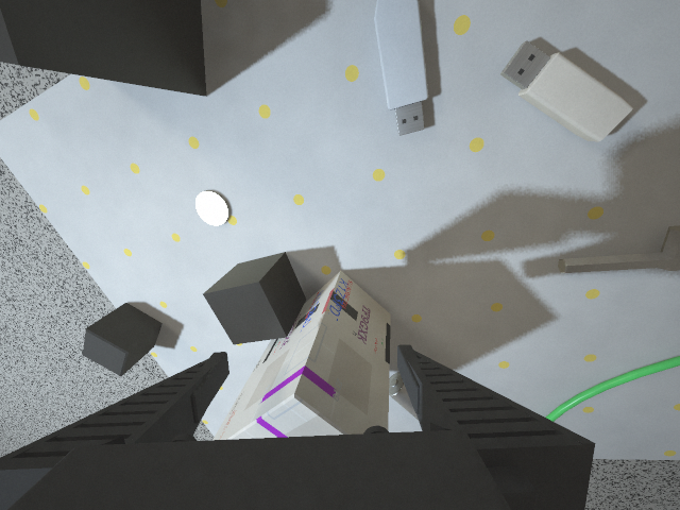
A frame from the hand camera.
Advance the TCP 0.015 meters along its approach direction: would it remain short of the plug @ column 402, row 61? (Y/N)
Y

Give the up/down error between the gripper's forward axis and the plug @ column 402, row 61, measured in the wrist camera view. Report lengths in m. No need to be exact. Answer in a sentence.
The plug @ column 402, row 61 is 0.12 meters up.

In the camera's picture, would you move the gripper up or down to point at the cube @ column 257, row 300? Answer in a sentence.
Camera frame says up.

